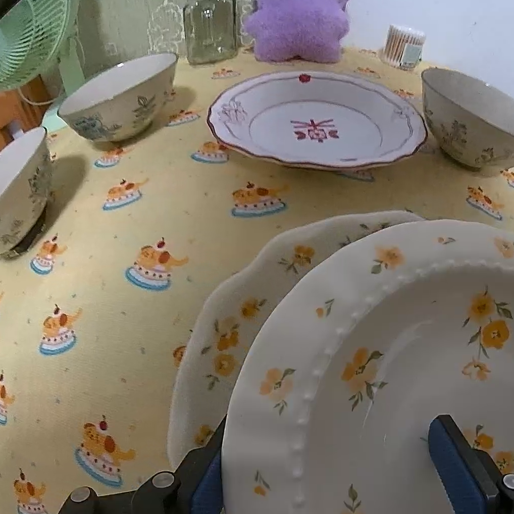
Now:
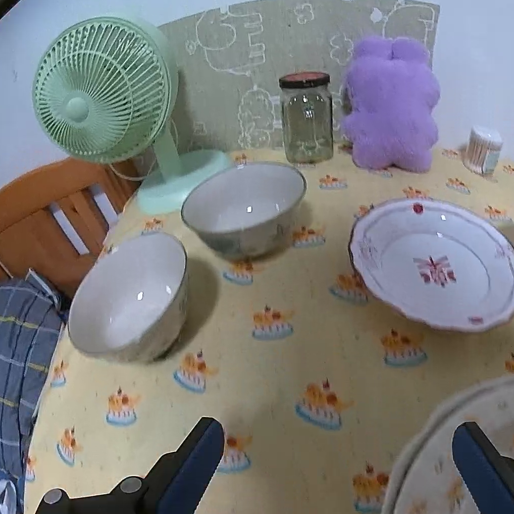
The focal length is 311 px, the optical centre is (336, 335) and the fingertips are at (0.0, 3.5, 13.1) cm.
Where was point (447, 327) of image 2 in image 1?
[302, 162]
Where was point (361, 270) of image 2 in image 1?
[216, 123]
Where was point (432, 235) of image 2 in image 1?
[319, 102]
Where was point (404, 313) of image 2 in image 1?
[252, 152]
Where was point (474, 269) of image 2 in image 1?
[364, 128]
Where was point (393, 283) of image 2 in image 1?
[256, 137]
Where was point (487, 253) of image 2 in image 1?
[383, 115]
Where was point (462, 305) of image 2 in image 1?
[339, 153]
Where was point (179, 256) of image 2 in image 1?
[38, 138]
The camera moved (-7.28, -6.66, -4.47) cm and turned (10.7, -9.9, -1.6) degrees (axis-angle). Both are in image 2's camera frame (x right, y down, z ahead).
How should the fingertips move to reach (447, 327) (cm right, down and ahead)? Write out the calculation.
Same point in image 1: (302, 162)
Lens distortion: too large to triangulate
Estimated depth: about 23.2 cm
Right of the camera: about 8.6 cm
Down from the camera: about -0.6 cm
From the fingertips = (right, down, depth) - fingertips = (8.6, -0.6, 23.2) - (0.0, 3.5, 13.1) = (8.6, -4.1, 10.1) cm
If I closed now, would that point be between the fingertips? no
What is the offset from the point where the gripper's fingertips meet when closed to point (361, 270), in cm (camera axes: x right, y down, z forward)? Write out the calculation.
Same point in image 1: (216, 123)
Lens distortion: too large to triangulate
Estimated depth: about 26.2 cm
Right of the camera: about 2.2 cm
Down from the camera: about -5.6 cm
From the fingertips = (right, down, depth) - fingertips = (2.2, -5.6, 26.2) - (0.0, 3.5, 13.1) = (2.2, -9.1, 13.1) cm
If I closed now, would that point be between the fingertips? no
